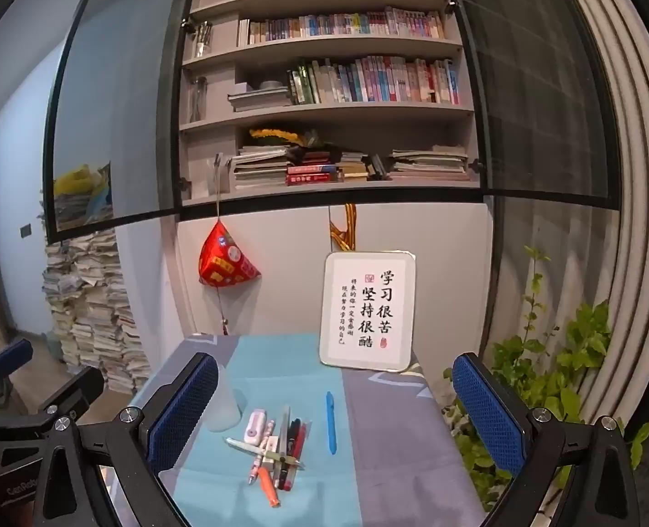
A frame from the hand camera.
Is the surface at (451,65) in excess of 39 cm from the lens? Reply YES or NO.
YES

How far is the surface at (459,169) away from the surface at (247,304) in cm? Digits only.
88.3

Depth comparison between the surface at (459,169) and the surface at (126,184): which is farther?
surface at (459,169)

